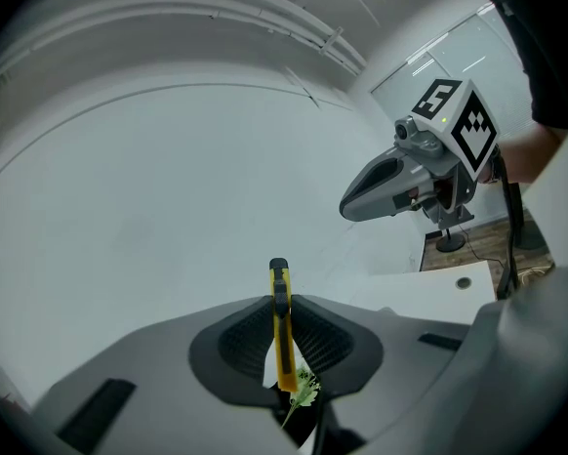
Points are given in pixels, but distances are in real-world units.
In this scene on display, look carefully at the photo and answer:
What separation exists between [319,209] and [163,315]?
0.729 metres

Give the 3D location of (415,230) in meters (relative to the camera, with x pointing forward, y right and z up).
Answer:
(1.557, 1.707, -0.047)

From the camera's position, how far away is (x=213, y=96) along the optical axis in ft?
1.813

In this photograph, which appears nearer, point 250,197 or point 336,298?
point 250,197

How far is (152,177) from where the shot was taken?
1.208ft

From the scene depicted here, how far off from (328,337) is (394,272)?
127.7 cm

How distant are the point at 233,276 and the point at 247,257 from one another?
78 mm

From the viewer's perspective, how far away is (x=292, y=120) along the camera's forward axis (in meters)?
0.799

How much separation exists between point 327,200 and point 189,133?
70.5 cm

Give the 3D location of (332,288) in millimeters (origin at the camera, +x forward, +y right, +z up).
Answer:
(631, 221, -279)

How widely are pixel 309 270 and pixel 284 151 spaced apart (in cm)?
57.5

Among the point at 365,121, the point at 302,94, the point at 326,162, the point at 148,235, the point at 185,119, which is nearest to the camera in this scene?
the point at 148,235

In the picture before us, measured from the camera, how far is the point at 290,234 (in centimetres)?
58.4

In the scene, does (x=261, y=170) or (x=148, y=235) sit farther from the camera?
(x=261, y=170)

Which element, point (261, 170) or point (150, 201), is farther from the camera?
point (261, 170)

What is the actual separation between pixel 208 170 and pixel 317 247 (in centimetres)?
54.0

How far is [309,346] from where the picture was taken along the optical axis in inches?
3.45

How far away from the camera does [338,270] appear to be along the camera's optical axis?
0.673 m

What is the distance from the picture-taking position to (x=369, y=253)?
33.28 inches

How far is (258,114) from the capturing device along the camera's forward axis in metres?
0.668

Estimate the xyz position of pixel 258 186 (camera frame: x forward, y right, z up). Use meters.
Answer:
(0.564, -0.102, 0.164)

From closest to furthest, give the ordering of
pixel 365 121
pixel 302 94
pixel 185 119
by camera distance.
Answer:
1. pixel 185 119
2. pixel 302 94
3. pixel 365 121

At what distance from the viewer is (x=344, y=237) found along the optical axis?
2.462 ft
